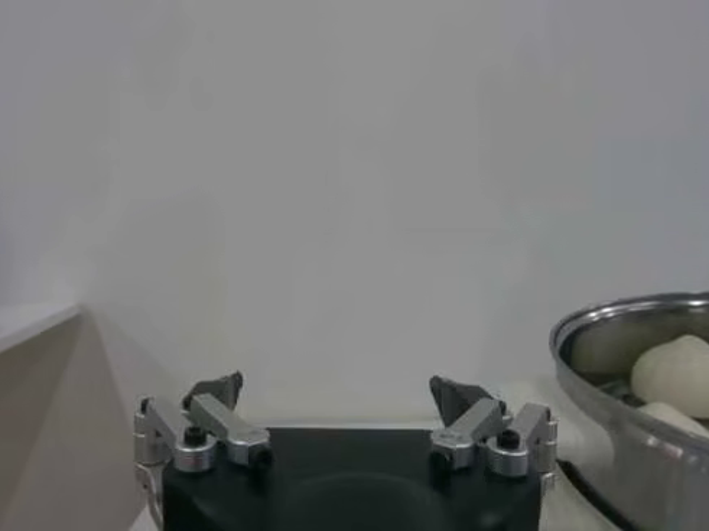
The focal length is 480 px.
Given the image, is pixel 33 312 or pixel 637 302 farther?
pixel 33 312

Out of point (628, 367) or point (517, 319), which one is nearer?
point (628, 367)

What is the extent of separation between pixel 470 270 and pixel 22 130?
67.8cm

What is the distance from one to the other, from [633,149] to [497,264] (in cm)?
21.8

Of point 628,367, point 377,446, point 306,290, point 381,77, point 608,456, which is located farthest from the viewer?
point 306,290

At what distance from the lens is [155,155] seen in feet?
2.154

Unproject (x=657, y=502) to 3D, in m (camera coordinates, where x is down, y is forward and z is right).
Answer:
(0.123, 0.255, 0.156)

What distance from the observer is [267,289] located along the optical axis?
2.232 ft

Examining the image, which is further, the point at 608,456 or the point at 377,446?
the point at 608,456

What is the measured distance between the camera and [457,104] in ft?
2.045

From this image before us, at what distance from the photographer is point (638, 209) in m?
0.636

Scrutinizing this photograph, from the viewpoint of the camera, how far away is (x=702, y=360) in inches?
15.23

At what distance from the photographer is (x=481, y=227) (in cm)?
64.9

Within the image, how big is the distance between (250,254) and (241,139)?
0.161 metres

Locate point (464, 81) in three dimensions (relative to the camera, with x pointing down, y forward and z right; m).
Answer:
(-0.235, 0.618, 0.139)

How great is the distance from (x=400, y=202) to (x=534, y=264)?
198 mm

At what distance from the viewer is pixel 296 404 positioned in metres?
0.708

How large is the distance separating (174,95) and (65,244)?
28.1cm

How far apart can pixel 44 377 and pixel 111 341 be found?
14.4cm

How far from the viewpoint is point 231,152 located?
649 mm

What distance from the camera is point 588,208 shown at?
63.8cm

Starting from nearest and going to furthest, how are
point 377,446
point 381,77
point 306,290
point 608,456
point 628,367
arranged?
point 377,446 → point 608,456 → point 628,367 → point 381,77 → point 306,290

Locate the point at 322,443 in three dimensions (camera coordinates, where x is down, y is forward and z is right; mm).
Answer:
(60, 159, -11)
